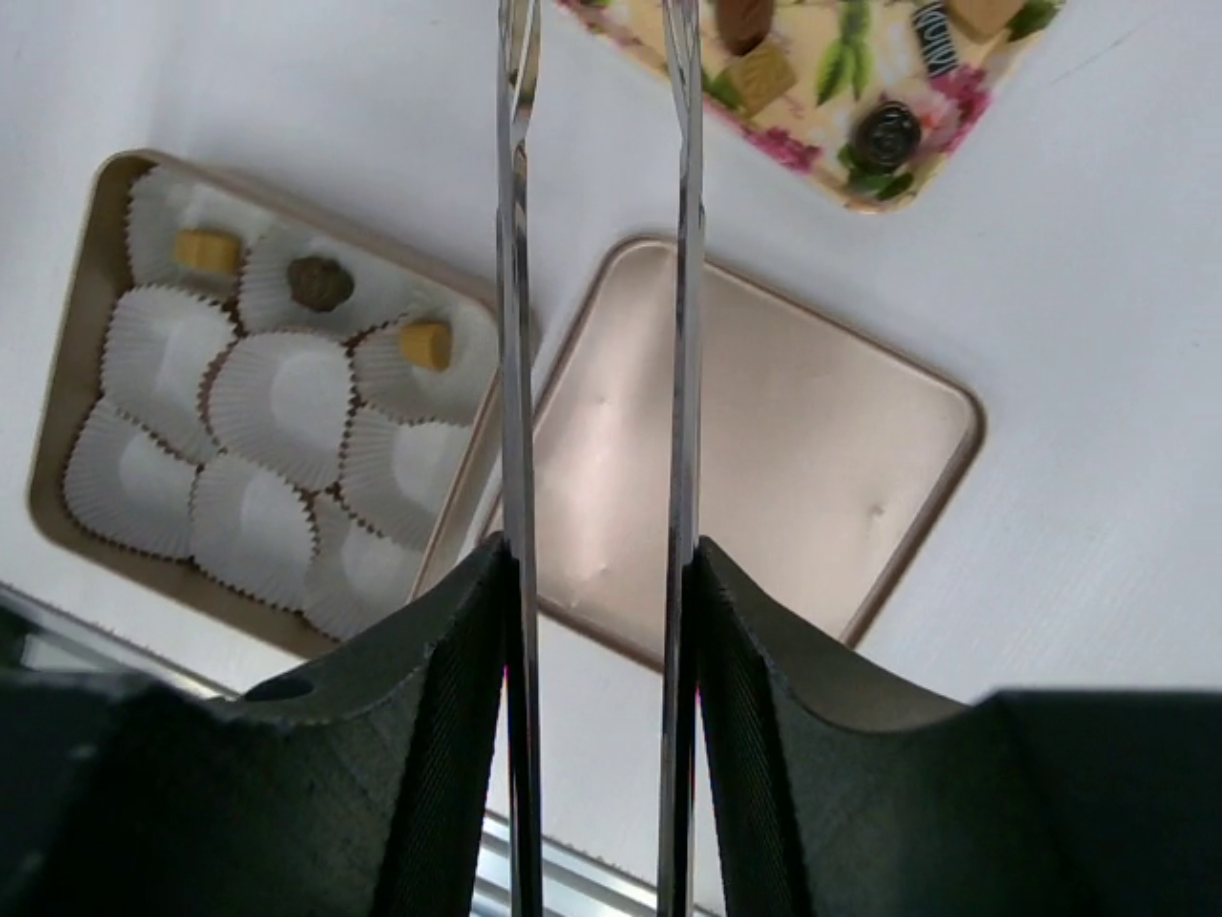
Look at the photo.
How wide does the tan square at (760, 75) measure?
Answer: 21 millimeters
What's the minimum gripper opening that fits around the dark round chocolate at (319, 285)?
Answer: 29 millimeters
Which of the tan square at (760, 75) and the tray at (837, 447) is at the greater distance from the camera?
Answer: the tray
